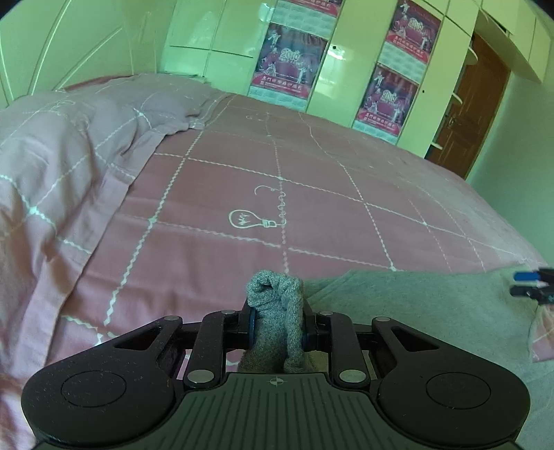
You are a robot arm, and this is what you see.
Q: What's the depth to the point at 384,264?
A: 0.293 meters
Q: How much farther off is the point at 237,61 than the point at 392,260?
A: 0.971 meters
Q: Find the depth of the point at 250,61.
A: 1.285 meters
Q: the point at 466,166 or the point at 470,306 nearer to camera
A: The point at 470,306
Q: Range to the point at 340,174?
A: 0.475 meters
